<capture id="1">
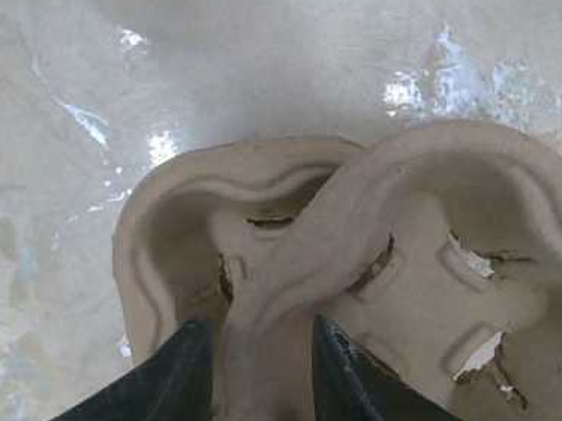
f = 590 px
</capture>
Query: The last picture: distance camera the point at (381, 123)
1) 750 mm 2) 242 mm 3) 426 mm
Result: 2
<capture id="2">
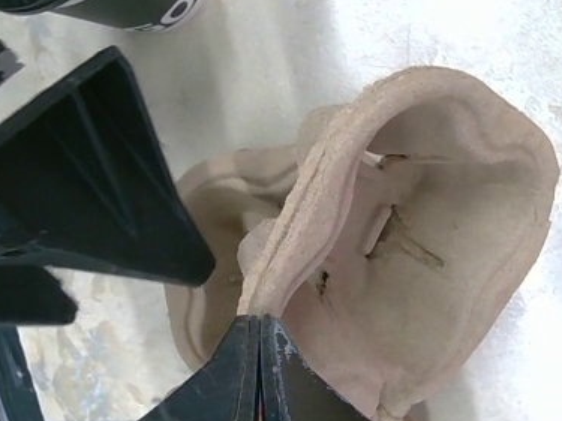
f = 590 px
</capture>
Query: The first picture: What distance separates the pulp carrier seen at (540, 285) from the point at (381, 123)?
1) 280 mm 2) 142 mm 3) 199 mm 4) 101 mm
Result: 4
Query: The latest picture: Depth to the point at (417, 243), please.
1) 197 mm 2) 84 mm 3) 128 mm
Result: 1
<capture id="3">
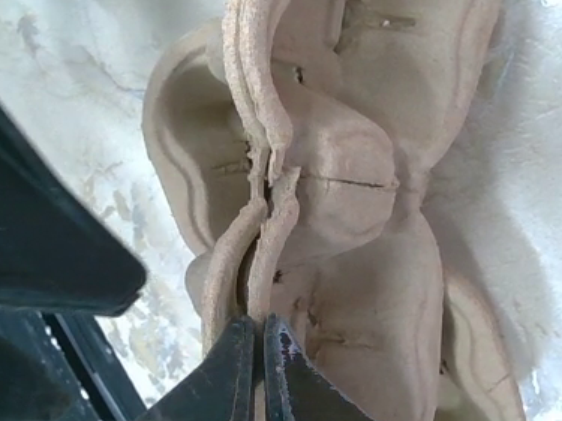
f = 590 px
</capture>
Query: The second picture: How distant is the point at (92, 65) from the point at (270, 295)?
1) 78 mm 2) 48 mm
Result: 1
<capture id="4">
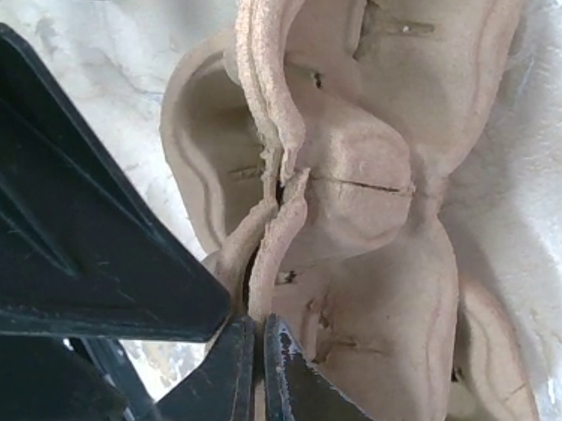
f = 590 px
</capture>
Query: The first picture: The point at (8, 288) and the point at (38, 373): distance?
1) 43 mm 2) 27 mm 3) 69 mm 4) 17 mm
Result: 1
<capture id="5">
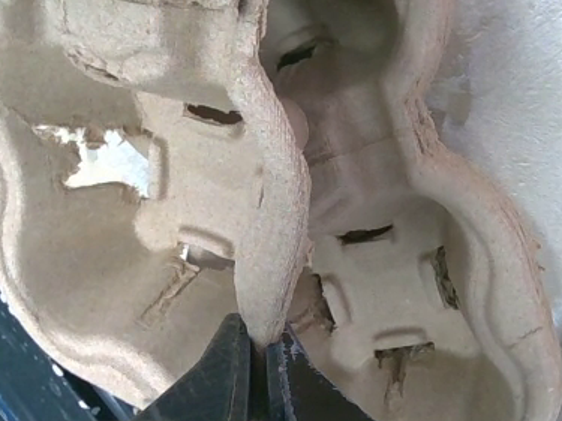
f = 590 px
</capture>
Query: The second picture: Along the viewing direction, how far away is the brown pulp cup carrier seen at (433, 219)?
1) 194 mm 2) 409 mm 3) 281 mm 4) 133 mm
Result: 1
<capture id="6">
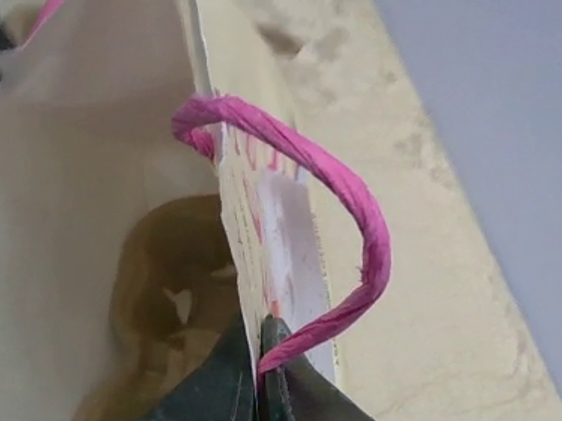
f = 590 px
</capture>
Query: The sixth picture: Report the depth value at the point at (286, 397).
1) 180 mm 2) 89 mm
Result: 2
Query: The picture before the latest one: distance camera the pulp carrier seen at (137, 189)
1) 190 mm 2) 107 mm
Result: 1
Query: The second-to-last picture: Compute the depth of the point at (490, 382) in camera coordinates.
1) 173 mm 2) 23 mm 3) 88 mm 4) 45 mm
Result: 1
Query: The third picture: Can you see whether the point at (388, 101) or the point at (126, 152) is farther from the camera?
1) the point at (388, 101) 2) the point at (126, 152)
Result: 2
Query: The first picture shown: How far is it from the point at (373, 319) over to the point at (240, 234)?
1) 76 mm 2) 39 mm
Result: 1
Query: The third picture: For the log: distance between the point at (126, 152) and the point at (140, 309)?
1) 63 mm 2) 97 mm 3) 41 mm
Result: 2
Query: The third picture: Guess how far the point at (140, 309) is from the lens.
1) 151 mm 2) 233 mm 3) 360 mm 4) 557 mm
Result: 3
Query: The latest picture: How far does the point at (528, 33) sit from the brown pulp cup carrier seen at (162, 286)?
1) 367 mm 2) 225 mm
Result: 1
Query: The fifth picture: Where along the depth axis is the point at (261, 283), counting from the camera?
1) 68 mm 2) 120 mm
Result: 2
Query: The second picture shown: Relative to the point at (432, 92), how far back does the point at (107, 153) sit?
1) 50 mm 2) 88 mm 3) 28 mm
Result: 3
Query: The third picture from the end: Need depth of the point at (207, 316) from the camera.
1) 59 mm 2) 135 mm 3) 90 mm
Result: 2
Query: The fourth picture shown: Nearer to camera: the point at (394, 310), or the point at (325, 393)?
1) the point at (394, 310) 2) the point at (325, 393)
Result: 2
